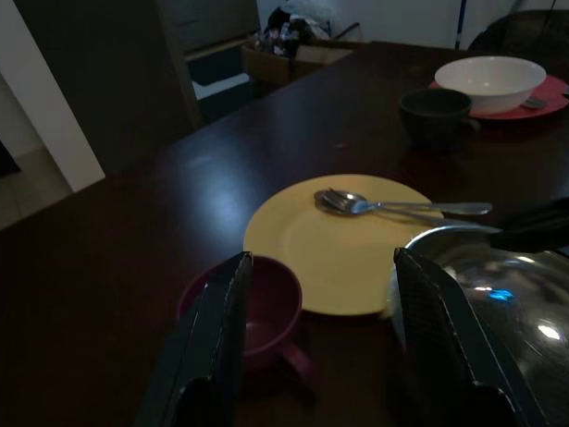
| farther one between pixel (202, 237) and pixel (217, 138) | pixel (217, 138) |
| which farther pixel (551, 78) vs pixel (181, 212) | pixel (551, 78) |
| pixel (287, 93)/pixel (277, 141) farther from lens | pixel (287, 93) |
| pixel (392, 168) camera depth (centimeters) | 52.0 |
